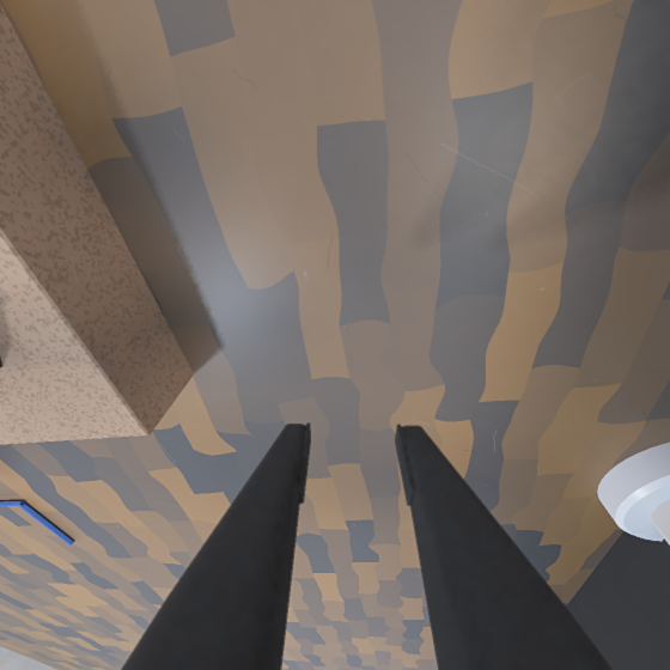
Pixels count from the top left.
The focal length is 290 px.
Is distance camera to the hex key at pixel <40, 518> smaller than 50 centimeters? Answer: Yes
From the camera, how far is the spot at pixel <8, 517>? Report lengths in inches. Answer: 11.4 inches
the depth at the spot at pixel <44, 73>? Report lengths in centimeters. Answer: 10.3 centimeters
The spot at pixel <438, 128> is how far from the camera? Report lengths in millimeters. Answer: 105 millimeters
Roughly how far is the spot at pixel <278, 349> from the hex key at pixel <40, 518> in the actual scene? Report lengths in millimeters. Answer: 324 millimeters
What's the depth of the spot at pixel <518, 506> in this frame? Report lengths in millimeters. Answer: 229 millimeters
